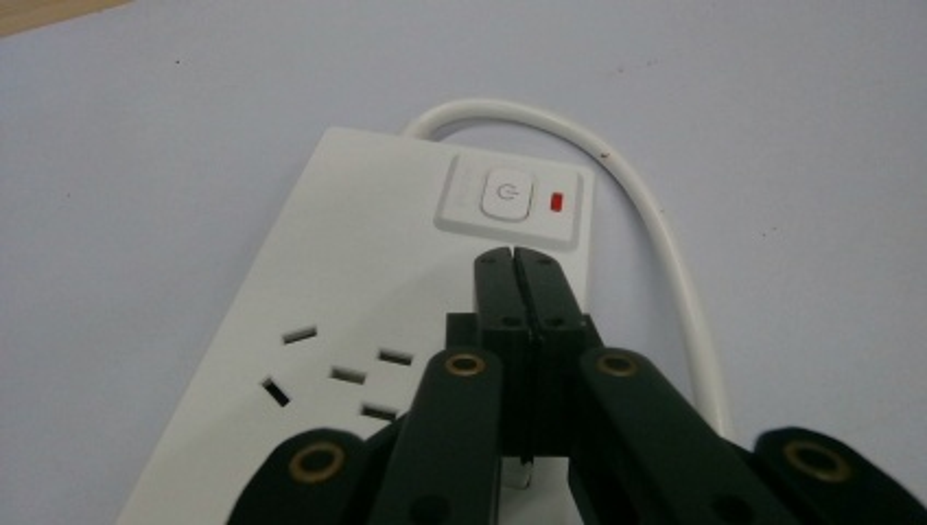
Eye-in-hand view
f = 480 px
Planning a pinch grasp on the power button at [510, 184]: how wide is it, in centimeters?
approx. 1.2 cm
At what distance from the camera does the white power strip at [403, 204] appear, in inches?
approx. 5.2 in
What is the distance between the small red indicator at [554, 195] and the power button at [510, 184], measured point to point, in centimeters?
approx. 1.3 cm
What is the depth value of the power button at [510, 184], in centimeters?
approx. 13.5 cm
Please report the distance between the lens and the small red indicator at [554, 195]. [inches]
approx. 5.3 in
